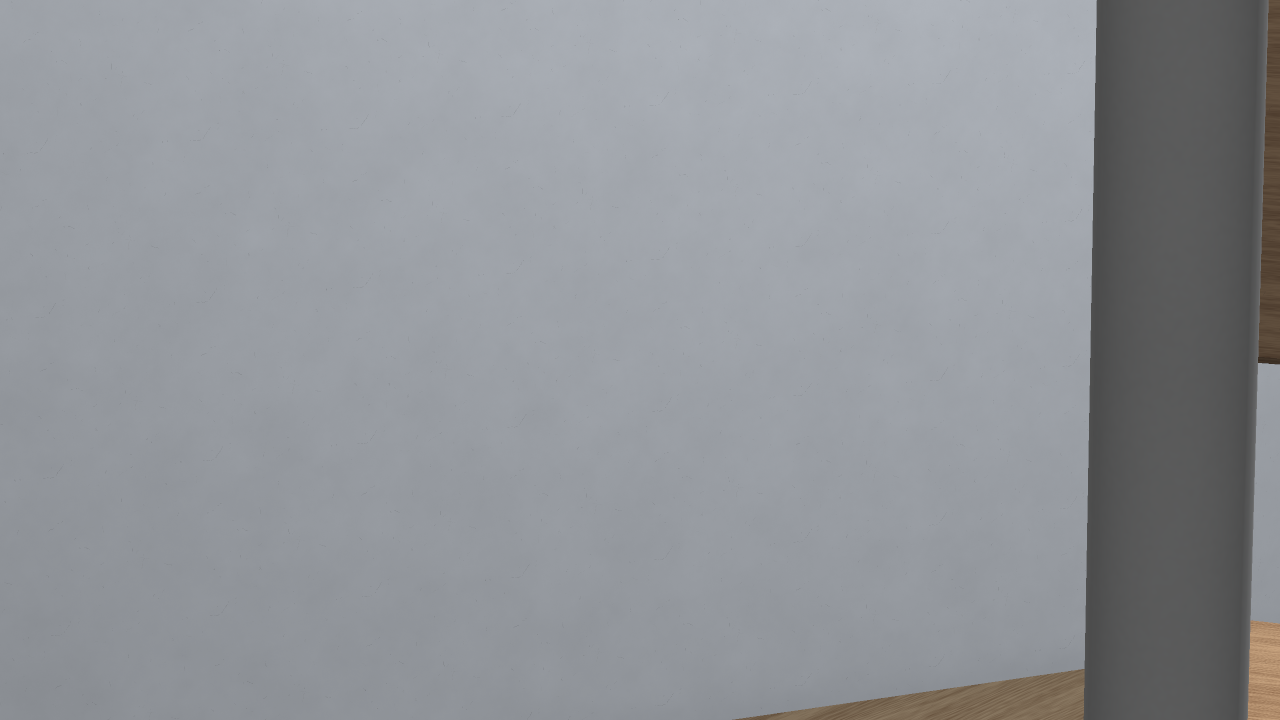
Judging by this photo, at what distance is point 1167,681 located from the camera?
30.7 cm

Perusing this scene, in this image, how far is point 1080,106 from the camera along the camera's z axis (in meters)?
3.475

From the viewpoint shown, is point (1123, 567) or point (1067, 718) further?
point (1067, 718)

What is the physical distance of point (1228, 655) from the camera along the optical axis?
30.8 cm

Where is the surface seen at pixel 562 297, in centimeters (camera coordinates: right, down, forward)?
(-7.0, -5.7, 331.3)

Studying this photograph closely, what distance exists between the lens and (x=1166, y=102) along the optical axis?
0.969ft

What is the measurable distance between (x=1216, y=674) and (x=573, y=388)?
3.031m

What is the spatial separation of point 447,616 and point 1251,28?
3.060 metres

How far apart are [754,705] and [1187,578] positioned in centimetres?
318.9

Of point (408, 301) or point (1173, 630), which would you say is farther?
point (408, 301)

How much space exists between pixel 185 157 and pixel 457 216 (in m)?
0.257

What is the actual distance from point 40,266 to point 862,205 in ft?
2.554

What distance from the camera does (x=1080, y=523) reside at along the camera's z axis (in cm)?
357.3

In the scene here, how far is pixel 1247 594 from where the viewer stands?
0.309 metres

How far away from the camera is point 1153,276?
29.9cm

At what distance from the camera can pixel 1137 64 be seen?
0.296m

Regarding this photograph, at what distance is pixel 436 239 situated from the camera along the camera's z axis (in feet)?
10.677

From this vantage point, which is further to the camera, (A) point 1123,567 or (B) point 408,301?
(B) point 408,301

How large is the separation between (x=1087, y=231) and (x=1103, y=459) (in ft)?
10.589

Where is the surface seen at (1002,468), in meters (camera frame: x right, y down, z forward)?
(0.350, 0.105, 3.526)

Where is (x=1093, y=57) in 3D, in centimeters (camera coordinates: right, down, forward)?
(43.1, -28.8, 346.9)
